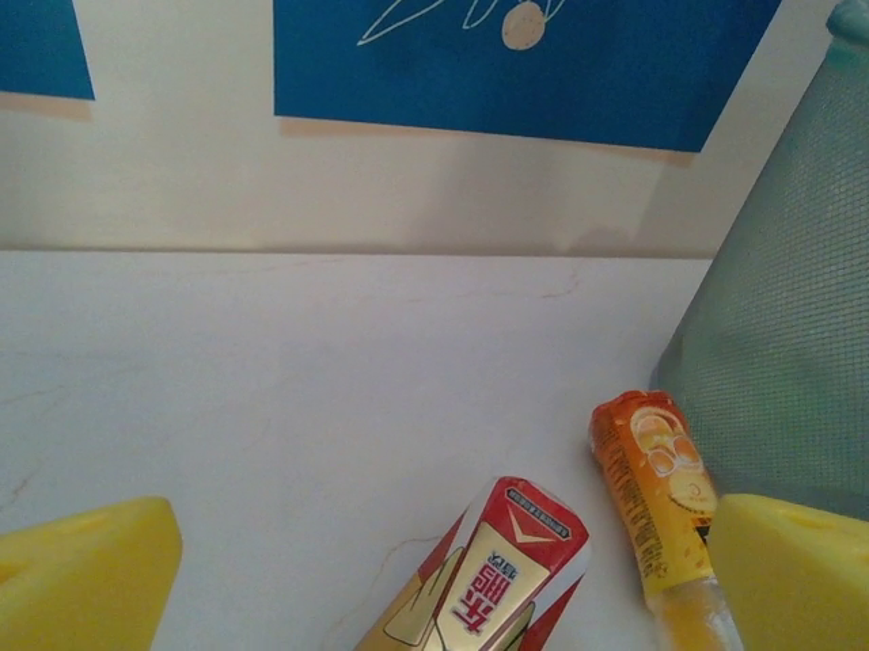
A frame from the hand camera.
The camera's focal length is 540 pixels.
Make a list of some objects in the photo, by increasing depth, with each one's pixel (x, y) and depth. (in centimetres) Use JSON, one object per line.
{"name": "orange juice bottle", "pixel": [660, 486], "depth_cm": 30.7}
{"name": "green mesh basket", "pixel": [767, 365], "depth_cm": 32.5}
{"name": "blue paper drawing", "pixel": [41, 46], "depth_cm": 35.3}
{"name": "blue paper drawing", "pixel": [649, 73], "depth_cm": 46.9}

